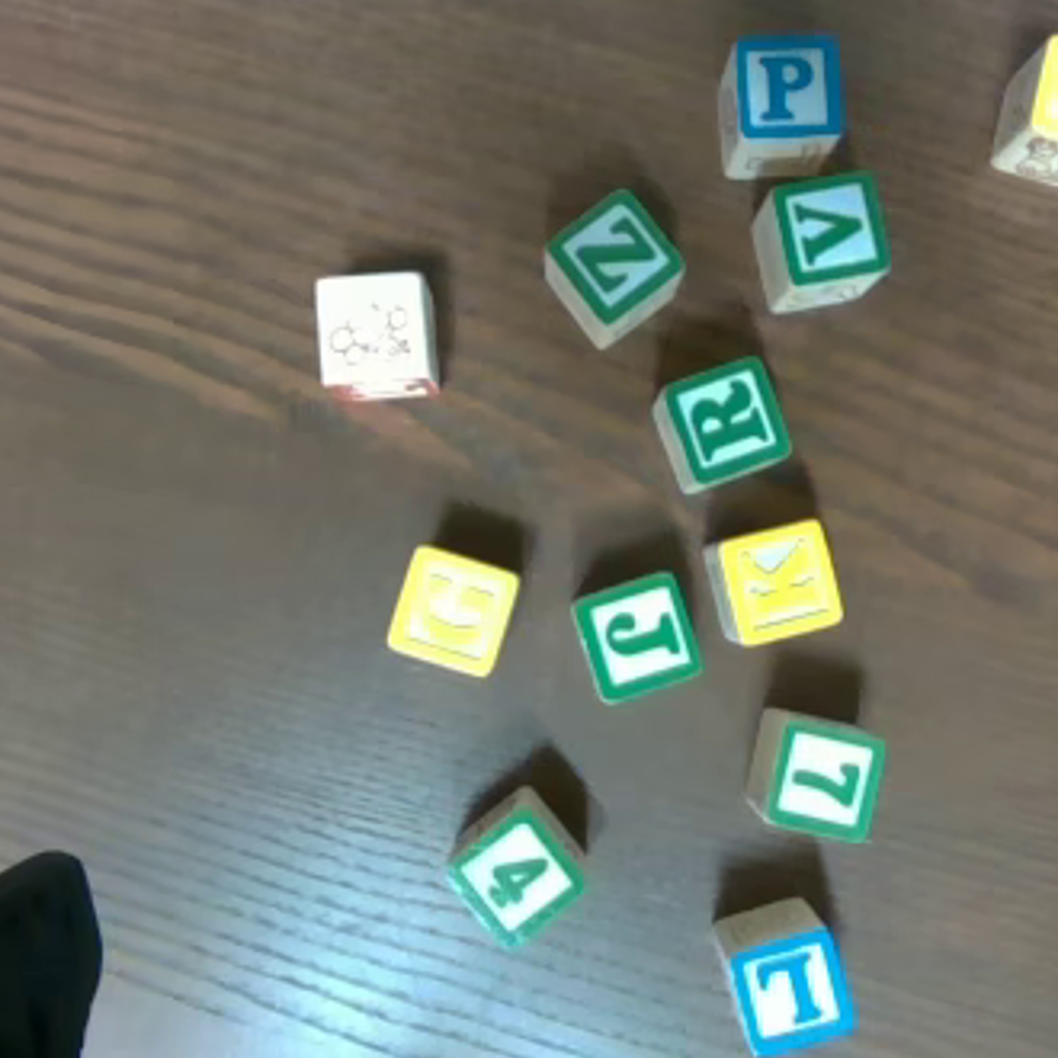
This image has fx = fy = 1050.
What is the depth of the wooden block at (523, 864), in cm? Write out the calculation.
Actual size: about 3.3 cm
Endpoints: (471, 906), (566, 830)
Size in the image = sqrt((566 - 471)^2 + (906 - 830)^2) = 122 px
Distance = focal length * actual size / size in the image = 1050 * 3.3 / 122 = 28.4 cm
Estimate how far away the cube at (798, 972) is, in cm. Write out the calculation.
Actual size: about 3.1 cm
Endpoints: (733, 992), (841, 960)
Size in the image = sqrt((841 - 733)^2 + (992 - 960)^2) = 113 px
Distance = focal length * actual size / size in the image = 1050 * 3.1 / 113 = 28.8 cm
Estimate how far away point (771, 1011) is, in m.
0.289
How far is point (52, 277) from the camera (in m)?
0.318
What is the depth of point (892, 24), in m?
0.330
